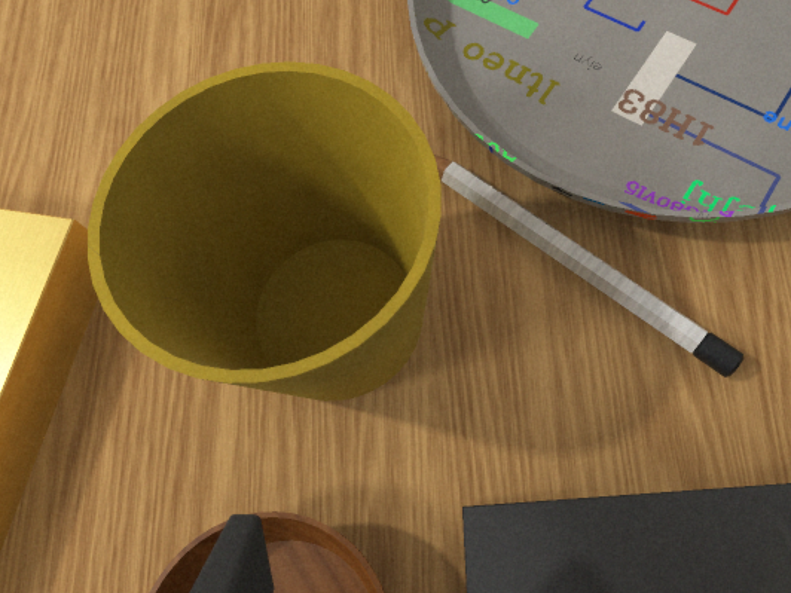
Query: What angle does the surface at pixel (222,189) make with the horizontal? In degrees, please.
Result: Approximately 80°.
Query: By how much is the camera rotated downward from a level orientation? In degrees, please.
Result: Approximately 67°.
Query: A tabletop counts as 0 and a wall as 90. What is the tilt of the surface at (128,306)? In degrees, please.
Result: Approximately 79°.
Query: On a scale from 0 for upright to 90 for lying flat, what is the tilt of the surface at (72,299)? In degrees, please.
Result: Approximately 0°.
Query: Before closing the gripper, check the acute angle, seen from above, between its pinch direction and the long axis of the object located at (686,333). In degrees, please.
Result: Approximately 39°.
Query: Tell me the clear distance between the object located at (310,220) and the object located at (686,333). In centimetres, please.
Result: Approximately 3.0 cm.
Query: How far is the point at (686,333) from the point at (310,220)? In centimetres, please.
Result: Approximately 12.9 cm.
